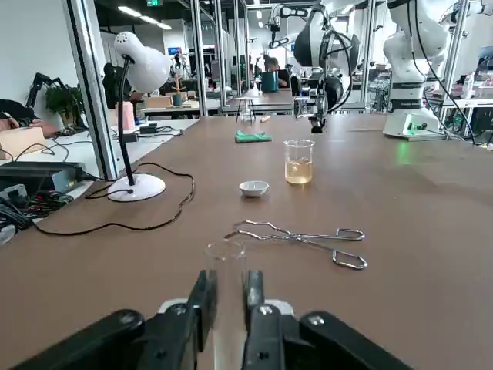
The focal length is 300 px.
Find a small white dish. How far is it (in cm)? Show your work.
Pixel: (250, 188)
Endpoints: (239, 188), (268, 188)
Span in the image = 268 - 239 = 29 px
Real span ≈ 6.4 cm
Depth = focal length · real span / span in the image = 300 · 6.4 / 29 = 66.2 cm
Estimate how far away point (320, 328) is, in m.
0.10
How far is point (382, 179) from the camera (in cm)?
75.3
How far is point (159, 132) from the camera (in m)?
1.53
